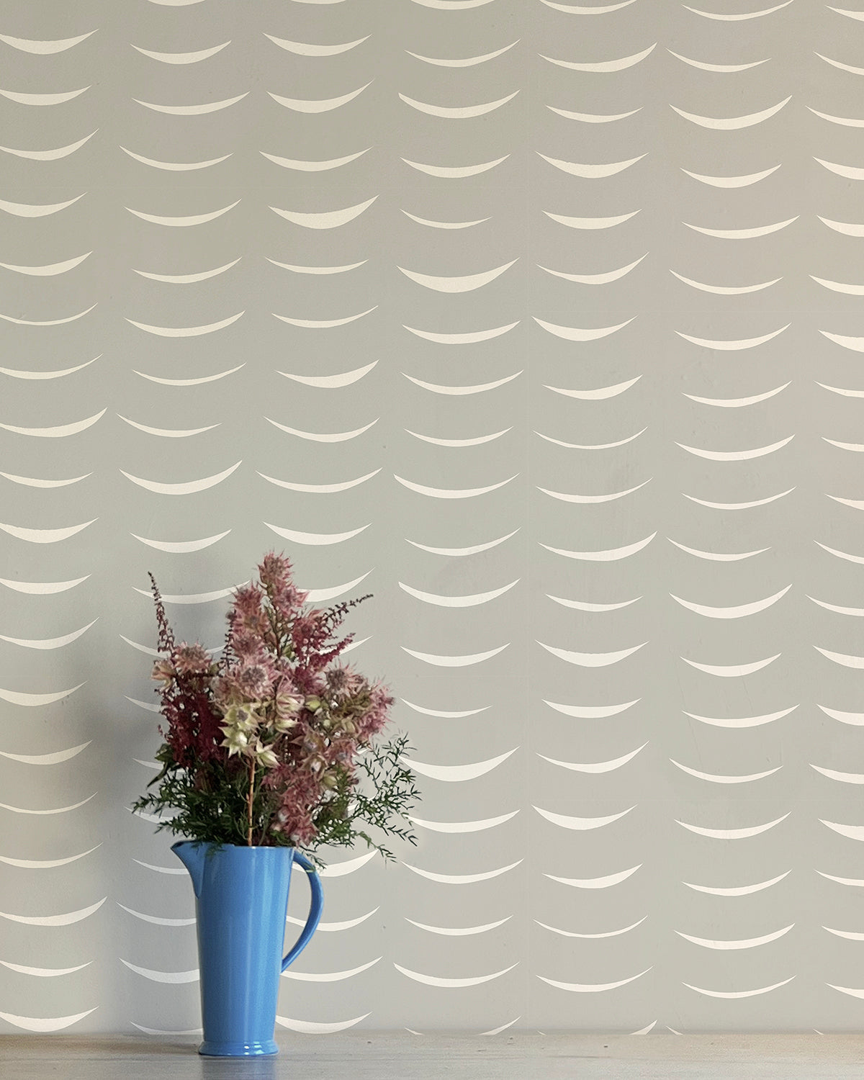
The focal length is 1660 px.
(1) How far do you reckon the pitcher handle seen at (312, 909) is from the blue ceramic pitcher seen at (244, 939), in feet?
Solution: approx. 0.3 ft
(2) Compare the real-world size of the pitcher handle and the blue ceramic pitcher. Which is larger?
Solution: the blue ceramic pitcher
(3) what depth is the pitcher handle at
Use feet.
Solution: approx. 6.4 ft
